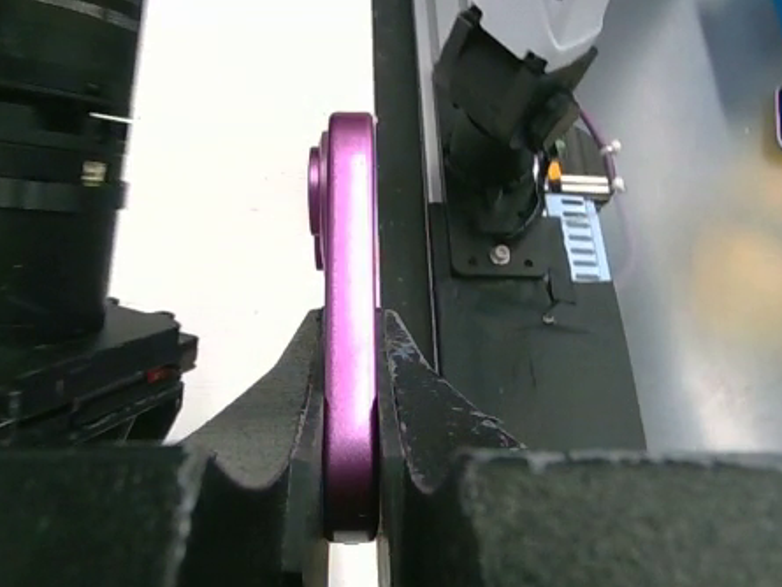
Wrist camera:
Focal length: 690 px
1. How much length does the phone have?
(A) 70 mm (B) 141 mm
(A) 70 mm
